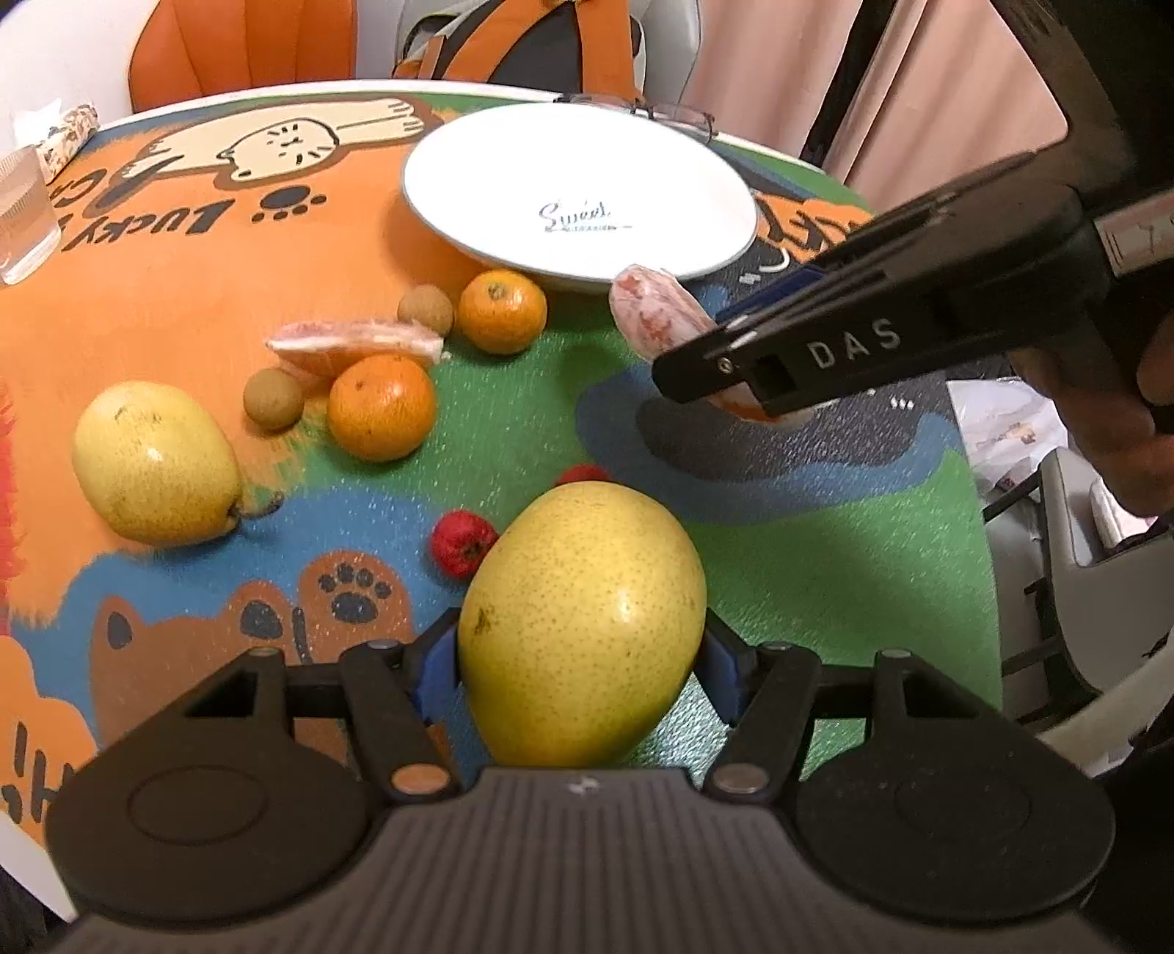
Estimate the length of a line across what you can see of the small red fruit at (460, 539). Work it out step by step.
True size ≈ 2.2 cm
Endpoints: (441, 569), (477, 515)
Size in the image = sqrt((477 - 441)^2 + (569 - 515)^2) = 65 px
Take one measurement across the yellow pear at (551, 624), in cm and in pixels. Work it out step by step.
True size ≈ 5.6 cm
Endpoints: (458, 624), (703, 624)
Size in the image = 703 - 458 = 245 px
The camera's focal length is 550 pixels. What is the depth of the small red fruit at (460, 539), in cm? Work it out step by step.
Depth = focal length * true size / size in the image = 550 * 2.2 / 65 = 18.6 cm
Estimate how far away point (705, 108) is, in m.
1.238
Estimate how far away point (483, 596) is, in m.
0.119
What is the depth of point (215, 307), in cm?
24.4
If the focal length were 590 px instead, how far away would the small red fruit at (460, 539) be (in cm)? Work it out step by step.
Depth = focal length * true size / size in the image = 590 * 2.2 / 65 = 20.0 cm
